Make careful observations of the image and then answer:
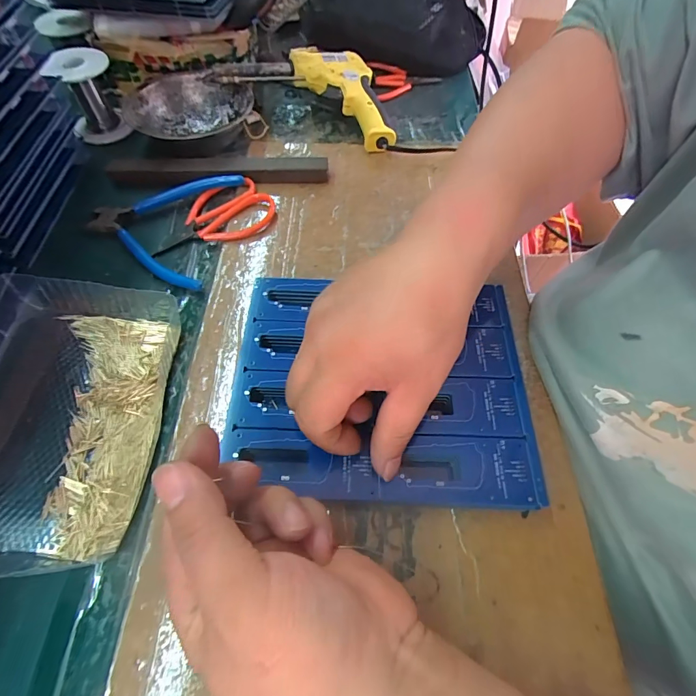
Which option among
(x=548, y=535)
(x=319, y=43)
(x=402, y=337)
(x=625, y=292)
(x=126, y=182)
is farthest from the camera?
(x=319, y=43)

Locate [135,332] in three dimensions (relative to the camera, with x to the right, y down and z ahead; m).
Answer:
(-0.161, -0.012, 0.299)

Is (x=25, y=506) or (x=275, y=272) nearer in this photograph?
(x=25, y=506)

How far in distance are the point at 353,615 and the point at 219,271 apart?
0.905ft

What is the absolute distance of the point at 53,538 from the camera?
0.23 m

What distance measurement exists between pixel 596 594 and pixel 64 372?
361mm

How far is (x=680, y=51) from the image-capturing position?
0.22 m

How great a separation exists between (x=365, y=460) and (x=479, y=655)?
0.371 feet

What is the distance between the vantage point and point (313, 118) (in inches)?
18.25

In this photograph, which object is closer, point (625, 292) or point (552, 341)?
point (625, 292)

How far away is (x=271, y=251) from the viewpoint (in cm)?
34.7

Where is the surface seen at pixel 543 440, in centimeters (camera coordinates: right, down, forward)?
(13.0, 6.2, 26.4)

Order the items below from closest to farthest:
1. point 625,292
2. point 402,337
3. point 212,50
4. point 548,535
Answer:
point 402,337
point 548,535
point 625,292
point 212,50

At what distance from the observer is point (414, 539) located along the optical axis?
23.4 cm

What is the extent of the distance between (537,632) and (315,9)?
71.0cm

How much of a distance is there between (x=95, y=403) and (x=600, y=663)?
1.085 feet

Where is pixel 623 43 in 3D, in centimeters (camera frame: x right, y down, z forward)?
(16.2, -17.8, 23.2)

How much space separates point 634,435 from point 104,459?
0.31 meters

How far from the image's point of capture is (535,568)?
0.738ft

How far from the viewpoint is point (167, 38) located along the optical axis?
0.43 metres

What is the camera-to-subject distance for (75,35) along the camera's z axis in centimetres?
42.5

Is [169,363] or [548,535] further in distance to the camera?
[169,363]

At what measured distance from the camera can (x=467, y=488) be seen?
23.2cm
